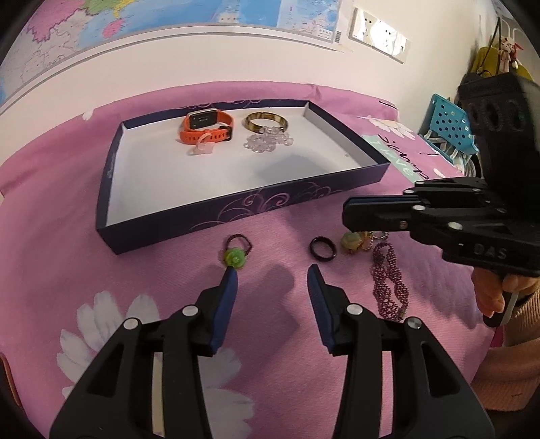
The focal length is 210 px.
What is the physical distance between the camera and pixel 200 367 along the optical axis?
0.302 feet

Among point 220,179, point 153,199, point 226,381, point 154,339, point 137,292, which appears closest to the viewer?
point 154,339

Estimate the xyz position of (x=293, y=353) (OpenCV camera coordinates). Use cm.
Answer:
(1.3, 8.2, 10.6)

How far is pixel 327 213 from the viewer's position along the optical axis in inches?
7.33

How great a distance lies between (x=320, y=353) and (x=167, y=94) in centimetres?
37.5

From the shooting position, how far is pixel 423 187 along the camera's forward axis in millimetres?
128

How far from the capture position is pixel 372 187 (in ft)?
0.740

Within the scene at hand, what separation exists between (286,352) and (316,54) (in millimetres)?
479

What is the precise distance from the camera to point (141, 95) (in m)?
0.241

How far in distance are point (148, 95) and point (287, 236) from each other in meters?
0.307

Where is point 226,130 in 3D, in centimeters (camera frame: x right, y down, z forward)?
(-5.4, -10.3, 22.6)

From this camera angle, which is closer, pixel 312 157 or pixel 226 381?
pixel 226 381

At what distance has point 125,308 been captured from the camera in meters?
0.103

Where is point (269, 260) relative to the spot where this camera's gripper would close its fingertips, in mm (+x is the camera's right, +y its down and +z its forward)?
(-1, -4, 16)

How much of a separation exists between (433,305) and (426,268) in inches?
1.54

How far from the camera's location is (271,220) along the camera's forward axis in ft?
0.560

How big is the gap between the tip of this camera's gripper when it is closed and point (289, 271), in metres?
0.018

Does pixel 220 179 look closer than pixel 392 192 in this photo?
Yes

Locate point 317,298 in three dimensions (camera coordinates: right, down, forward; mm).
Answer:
(23, 40, 97)

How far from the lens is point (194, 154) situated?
8.30 inches

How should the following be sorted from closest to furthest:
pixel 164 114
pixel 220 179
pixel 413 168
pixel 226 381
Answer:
pixel 226 381
pixel 220 179
pixel 164 114
pixel 413 168

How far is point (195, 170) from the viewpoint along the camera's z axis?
19.5 centimetres

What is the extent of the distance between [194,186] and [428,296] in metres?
0.240

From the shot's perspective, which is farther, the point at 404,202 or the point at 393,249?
the point at 393,249

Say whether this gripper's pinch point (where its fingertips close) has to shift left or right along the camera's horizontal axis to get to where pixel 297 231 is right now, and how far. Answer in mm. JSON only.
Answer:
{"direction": "right", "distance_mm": 21}

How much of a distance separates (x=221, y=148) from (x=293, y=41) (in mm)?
279

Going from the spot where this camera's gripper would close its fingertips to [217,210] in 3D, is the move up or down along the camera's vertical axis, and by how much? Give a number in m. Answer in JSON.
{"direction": "up", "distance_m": 0.041}
